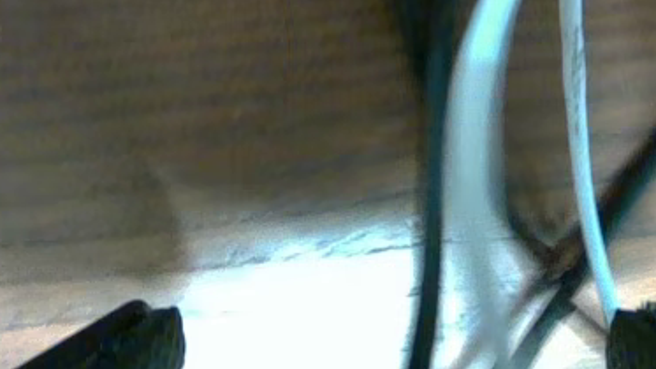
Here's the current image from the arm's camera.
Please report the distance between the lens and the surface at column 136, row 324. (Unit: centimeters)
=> Somewhere near 9.1 centimeters.
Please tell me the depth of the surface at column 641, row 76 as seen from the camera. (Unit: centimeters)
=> It's about 10.5 centimeters away.
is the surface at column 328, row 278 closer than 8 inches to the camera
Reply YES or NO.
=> YES
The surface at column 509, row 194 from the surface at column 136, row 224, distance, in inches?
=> Approximately 2.8 inches.
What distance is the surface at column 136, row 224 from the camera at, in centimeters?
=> Roughly 11.3 centimeters.
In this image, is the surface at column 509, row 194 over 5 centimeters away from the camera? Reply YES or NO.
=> YES
